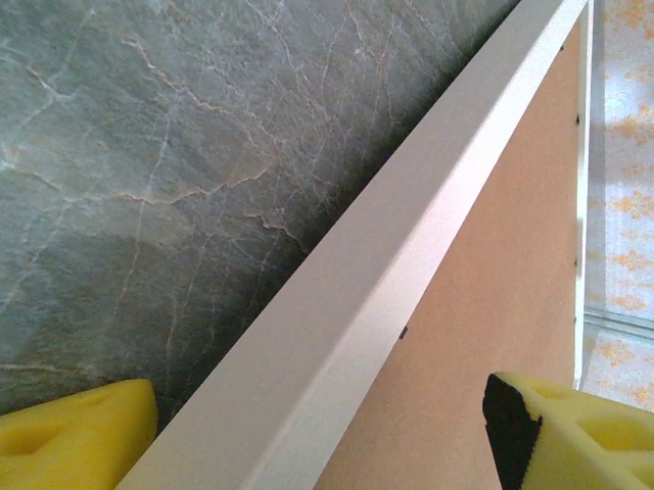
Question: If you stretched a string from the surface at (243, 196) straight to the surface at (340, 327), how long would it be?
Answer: ~0.048 m.

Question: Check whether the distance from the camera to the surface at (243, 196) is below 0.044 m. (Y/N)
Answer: N.

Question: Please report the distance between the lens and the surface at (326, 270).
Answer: ~0.095 m.

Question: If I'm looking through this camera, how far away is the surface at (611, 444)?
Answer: ~0.070 m.

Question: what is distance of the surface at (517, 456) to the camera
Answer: ~0.077 m.

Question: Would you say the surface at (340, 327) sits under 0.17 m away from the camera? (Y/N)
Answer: Y.

